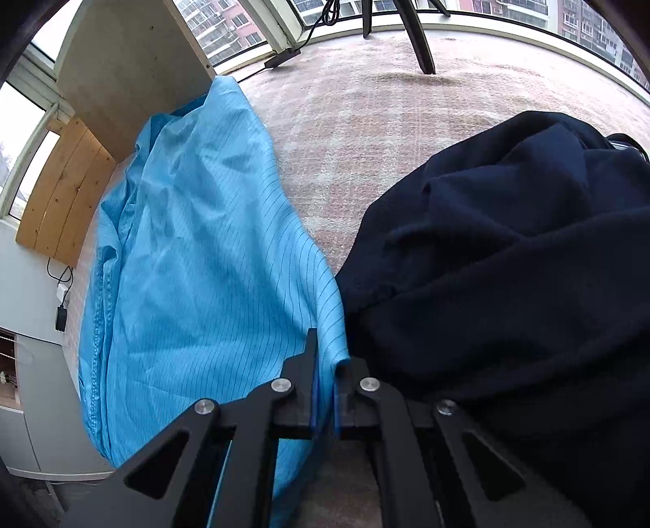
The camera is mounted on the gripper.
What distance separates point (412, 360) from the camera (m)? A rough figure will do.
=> The camera sees point (412, 360) at a depth of 0.09 m.
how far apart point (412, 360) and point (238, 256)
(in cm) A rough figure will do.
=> The direct distance between point (412, 360) and point (238, 256) works out to 13 cm.
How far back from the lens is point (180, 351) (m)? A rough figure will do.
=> The distance from the camera to point (180, 351) is 0.18 m.
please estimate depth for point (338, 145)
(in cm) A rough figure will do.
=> Measured from the camera, point (338, 145) is 19 cm away.
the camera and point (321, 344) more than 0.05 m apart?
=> yes
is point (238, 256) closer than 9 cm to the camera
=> no
